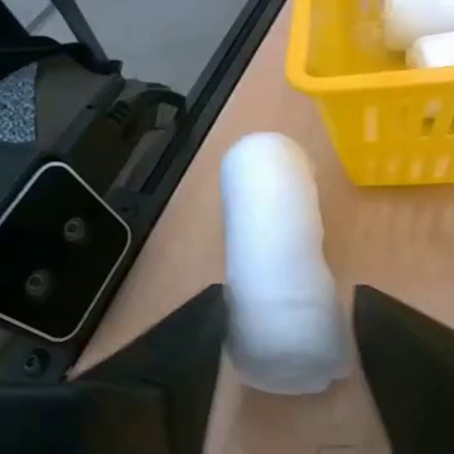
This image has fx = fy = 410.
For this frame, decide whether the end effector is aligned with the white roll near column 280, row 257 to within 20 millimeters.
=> Yep.
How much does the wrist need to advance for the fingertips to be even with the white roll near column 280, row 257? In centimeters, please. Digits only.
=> 0.8
